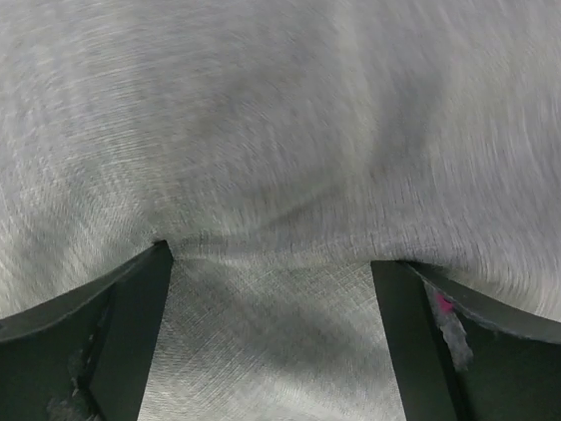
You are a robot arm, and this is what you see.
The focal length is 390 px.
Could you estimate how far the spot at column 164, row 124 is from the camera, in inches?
5.3

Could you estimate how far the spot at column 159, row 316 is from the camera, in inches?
5.3

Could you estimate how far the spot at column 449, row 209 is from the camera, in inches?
5.3

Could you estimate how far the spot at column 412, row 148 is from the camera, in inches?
5.3

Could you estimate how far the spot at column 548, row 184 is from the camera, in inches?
5.4

